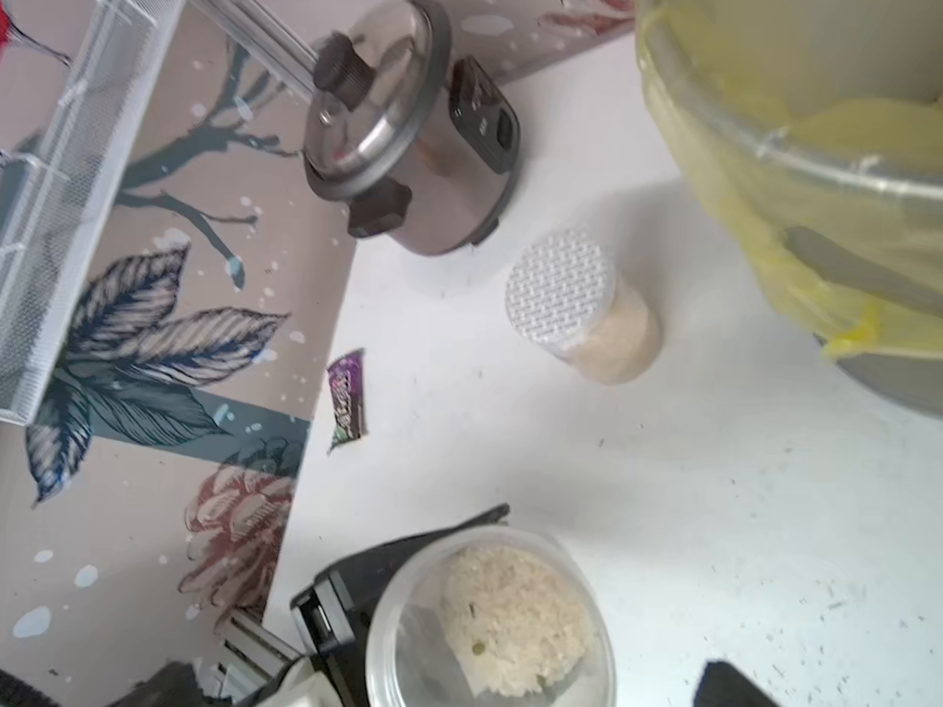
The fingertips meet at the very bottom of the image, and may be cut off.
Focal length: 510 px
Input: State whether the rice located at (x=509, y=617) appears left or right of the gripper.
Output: That's right.
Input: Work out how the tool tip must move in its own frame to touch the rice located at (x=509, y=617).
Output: The gripper should go 2.4 centimetres right, 7.5 centimetres down and 8.3 centimetres forward.
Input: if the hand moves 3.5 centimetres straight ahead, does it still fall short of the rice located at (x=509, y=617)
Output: yes
